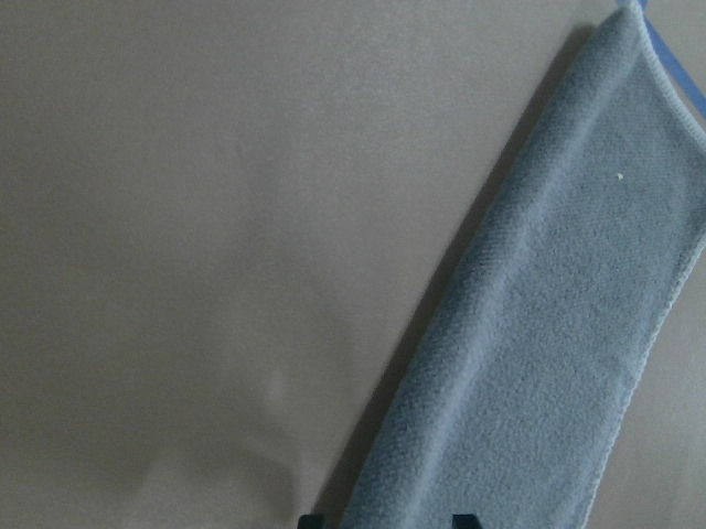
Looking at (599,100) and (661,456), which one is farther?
(661,456)

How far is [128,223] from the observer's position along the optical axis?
0.451ft

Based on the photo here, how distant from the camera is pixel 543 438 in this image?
21.1 centimetres

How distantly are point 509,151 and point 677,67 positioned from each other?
0.430 ft

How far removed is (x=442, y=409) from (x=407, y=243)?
0.059 meters

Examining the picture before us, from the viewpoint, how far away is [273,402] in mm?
160

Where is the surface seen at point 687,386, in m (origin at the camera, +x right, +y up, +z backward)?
(0.182, -0.065, -0.277)

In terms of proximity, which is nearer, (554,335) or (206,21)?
(206,21)

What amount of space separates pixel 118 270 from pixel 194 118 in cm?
4.7

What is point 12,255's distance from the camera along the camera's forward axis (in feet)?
0.410

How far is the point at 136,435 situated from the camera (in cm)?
14.1

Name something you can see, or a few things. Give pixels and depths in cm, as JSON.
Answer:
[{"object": "towel", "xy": [551, 331], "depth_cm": 21.3}]

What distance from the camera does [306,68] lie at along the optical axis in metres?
0.161

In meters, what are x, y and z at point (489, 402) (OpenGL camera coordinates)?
(0.052, -0.052, -0.195)

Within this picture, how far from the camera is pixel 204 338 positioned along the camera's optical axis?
5.86 inches

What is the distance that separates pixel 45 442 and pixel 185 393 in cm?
3.6

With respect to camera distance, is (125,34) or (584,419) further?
(584,419)

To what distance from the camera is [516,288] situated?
200 mm
